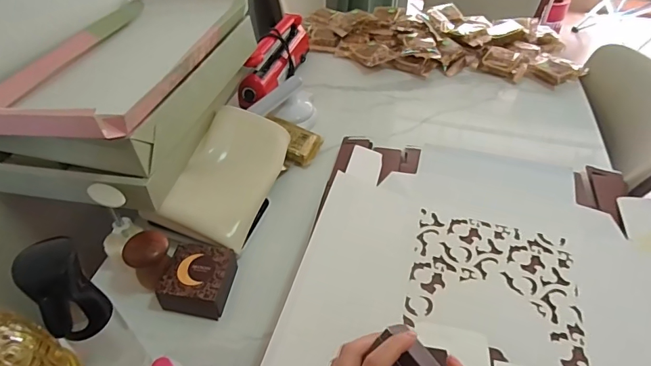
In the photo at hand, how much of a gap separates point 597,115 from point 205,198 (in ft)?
2.74

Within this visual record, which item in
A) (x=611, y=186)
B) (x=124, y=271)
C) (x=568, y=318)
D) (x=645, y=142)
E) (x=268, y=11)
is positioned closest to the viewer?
(x=568, y=318)

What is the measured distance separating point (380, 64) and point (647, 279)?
2.239 feet

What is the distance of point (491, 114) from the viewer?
907 millimetres

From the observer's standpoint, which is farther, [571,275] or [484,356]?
[571,275]

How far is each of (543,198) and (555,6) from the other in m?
2.25

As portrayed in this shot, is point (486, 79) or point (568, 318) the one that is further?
point (486, 79)

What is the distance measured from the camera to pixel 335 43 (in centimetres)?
113.4

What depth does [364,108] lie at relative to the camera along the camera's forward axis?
0.93 m

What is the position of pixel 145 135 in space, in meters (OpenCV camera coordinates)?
(-0.248, -0.065, 0.563)

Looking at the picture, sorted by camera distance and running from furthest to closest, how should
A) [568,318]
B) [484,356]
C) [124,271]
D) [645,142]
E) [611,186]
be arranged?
[645,142] > [611,186] > [124,271] > [568,318] > [484,356]

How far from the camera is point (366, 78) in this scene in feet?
3.36

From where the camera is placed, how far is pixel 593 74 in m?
0.98

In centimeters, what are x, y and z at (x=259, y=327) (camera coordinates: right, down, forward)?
(-9.1, 19.8, 57.9)

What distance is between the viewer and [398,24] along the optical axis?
1.11 meters

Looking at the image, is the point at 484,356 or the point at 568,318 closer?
the point at 484,356

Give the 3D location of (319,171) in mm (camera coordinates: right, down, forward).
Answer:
(-13, -23, 805)

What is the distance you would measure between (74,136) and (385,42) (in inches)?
32.55

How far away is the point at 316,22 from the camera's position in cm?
119.2

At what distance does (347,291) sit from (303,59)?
68.7 centimetres

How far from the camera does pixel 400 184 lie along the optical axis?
2.390ft

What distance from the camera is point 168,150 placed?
612 millimetres

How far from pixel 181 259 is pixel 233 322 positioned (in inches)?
4.56
